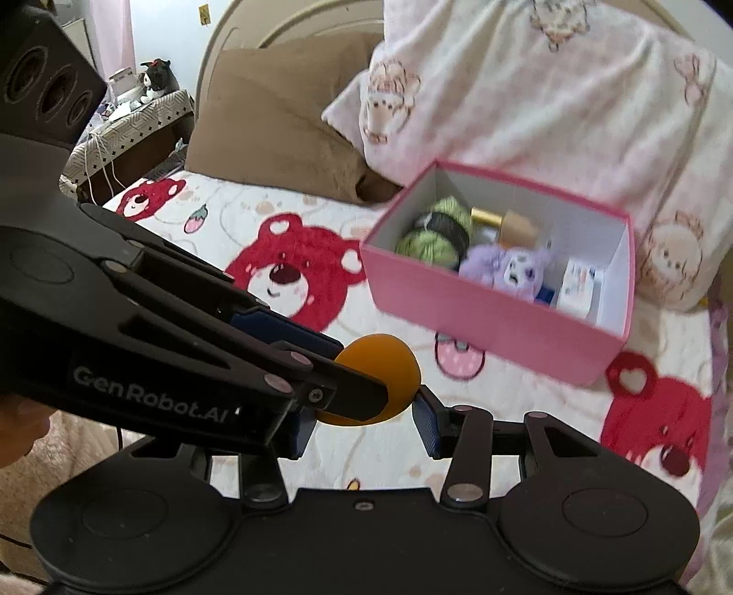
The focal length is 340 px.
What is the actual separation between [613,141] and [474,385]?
362 millimetres

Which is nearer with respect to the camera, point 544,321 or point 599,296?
point 544,321

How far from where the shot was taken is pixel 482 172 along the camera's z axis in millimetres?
412

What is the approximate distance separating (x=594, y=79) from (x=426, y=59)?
0.777 ft

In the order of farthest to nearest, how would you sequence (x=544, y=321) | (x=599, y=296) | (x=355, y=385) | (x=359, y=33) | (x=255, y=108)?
(x=255, y=108)
(x=359, y=33)
(x=599, y=296)
(x=544, y=321)
(x=355, y=385)

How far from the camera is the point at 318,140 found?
54.3 cm

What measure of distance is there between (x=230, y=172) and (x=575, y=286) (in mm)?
699

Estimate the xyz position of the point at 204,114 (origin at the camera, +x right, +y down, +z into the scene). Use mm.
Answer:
(-406, -516, 692)

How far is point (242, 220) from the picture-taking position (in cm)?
59.0

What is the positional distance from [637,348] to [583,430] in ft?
0.461

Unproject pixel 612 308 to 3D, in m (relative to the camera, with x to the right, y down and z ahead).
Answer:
(0.294, -0.009, 0.325)

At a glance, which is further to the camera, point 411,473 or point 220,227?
point 220,227

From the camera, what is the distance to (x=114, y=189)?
1.082m

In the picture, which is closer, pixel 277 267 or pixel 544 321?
pixel 544 321

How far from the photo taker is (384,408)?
0.406ft

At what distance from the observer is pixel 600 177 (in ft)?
1.113

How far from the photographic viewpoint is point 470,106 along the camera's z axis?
1.292 ft

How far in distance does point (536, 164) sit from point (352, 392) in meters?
0.442

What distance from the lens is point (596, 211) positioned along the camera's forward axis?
34.8 centimetres

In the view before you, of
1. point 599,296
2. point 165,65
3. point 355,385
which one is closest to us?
point 355,385

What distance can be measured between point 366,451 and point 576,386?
239 mm

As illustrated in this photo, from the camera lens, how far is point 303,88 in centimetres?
52.7

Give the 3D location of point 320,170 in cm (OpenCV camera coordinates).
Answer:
(-7.3, -25.3, 55.2)
